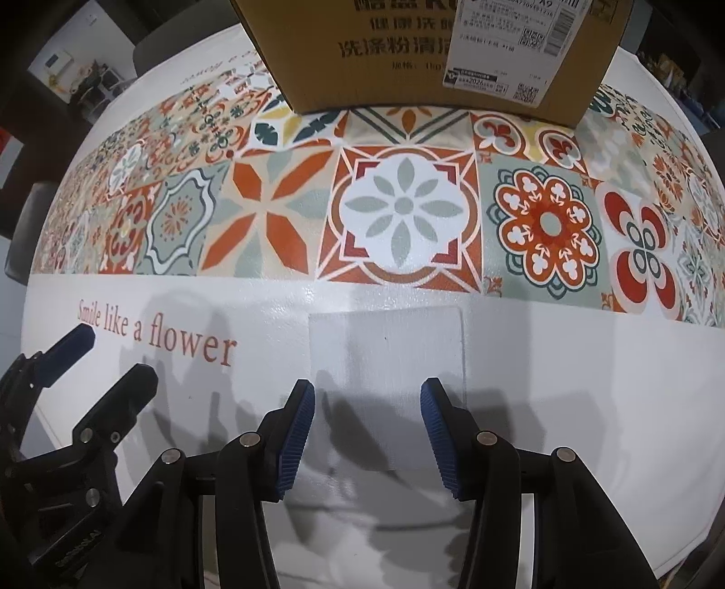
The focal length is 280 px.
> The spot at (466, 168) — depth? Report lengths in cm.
14.8 centimeters
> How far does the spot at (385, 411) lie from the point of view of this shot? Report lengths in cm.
13.2 centimeters
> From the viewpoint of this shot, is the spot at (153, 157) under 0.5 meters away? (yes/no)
yes
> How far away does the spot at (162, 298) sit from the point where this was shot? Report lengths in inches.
6.6 inches
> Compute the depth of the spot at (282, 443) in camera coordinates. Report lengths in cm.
7.7 centimeters
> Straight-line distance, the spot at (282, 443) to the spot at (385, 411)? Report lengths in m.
0.066 meters
